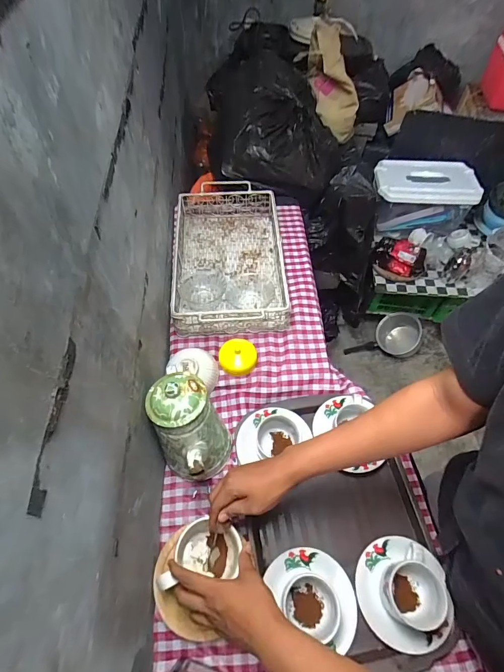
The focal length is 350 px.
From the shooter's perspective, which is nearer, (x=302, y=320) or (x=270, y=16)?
(x=302, y=320)

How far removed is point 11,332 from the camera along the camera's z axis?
0.785 feet

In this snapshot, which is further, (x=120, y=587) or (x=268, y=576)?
(x=268, y=576)

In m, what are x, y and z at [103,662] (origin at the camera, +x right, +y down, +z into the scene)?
(-0.153, 0.337, 0.362)

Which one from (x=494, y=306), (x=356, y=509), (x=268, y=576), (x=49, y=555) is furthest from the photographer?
(x=356, y=509)

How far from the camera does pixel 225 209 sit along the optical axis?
3.262ft

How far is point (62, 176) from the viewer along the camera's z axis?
12.95 inches

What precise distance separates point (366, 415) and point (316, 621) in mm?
340

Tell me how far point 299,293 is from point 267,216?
29.9 cm

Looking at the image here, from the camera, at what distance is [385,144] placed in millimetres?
1491

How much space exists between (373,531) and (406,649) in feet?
0.518

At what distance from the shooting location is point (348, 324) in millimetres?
1725

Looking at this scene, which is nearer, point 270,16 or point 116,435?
point 116,435

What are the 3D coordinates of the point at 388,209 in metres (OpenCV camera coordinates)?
(0.548, -0.508, 1.406)

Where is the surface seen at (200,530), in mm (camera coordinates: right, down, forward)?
(-84, 316, 571)

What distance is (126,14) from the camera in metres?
0.574

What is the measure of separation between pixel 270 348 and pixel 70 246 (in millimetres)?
505

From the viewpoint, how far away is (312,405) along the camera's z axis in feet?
2.400

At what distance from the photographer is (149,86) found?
2.459ft

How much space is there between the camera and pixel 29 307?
10.32 inches

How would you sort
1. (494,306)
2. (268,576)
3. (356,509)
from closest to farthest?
(494,306)
(268,576)
(356,509)

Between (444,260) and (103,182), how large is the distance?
52.51 inches

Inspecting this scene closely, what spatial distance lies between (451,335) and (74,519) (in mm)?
410
